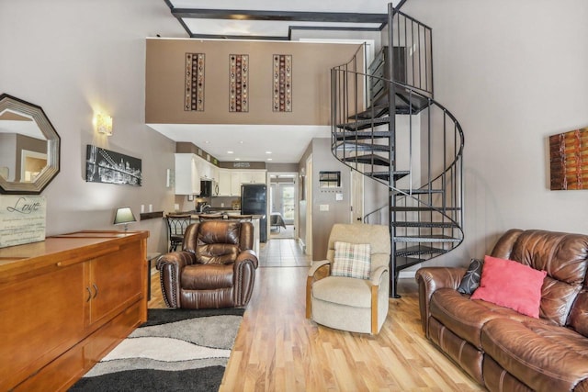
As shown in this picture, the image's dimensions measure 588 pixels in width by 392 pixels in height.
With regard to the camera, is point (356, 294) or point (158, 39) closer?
point (356, 294)

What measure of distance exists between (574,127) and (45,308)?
3888mm

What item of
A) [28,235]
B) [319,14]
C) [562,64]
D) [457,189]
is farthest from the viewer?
[319,14]

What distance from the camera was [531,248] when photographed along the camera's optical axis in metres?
2.26

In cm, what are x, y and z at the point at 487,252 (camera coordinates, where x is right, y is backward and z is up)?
(213, -309, -63)

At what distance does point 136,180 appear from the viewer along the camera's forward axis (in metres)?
4.10

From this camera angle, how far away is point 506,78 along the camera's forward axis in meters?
2.82

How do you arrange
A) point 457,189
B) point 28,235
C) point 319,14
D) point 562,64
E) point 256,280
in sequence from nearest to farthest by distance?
point 28,235 → point 562,64 → point 457,189 → point 256,280 → point 319,14

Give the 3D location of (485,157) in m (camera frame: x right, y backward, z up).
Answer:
(2.13, -3.12, 0.43)

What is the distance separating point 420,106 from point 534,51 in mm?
1673

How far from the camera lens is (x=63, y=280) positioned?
179 cm

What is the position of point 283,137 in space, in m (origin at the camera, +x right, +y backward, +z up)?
(-0.21, -5.47, 1.15)

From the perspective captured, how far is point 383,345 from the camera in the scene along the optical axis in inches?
96.3

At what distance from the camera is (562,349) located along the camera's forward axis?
149 centimetres

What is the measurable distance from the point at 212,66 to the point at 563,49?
4.22m

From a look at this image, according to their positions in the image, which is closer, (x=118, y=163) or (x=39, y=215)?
(x=39, y=215)

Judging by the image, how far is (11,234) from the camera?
179 centimetres

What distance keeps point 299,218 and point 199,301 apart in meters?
5.77

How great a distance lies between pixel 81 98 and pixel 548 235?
4481mm

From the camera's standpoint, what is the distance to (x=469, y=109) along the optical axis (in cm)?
338

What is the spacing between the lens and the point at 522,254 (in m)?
2.31

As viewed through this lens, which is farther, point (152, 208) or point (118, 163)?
point (152, 208)

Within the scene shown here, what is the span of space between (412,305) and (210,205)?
263 inches
